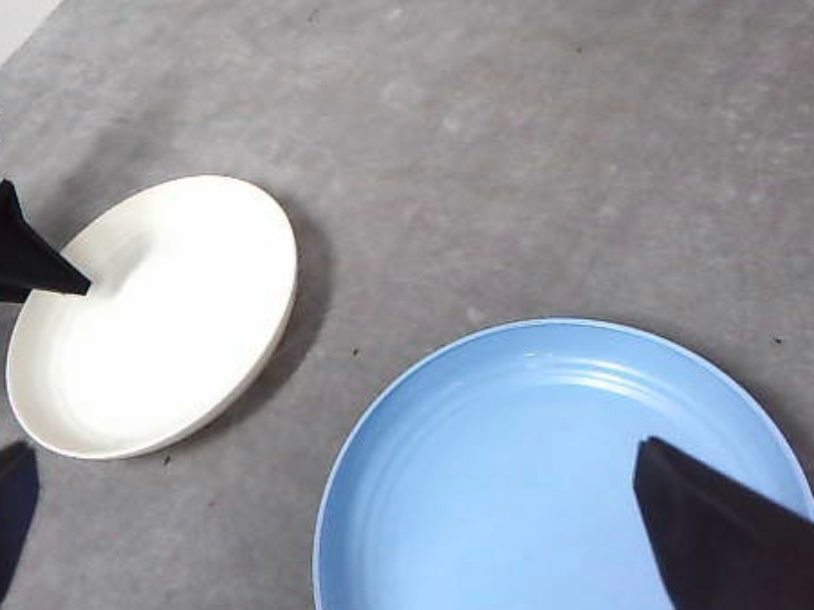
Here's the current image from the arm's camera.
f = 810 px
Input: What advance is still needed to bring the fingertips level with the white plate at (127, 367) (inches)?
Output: approximately 13.5 in
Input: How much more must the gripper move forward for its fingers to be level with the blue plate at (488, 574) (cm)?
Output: approximately 17.1 cm
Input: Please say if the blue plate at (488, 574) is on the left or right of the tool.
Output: right
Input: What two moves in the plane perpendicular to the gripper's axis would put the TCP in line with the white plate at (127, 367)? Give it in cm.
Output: 12.9 cm to the left, then 16.6 cm down
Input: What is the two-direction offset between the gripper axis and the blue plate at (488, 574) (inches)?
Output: 2.5 in to the right, then 6.8 in down
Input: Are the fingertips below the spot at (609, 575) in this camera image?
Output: no
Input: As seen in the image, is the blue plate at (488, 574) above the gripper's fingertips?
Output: no
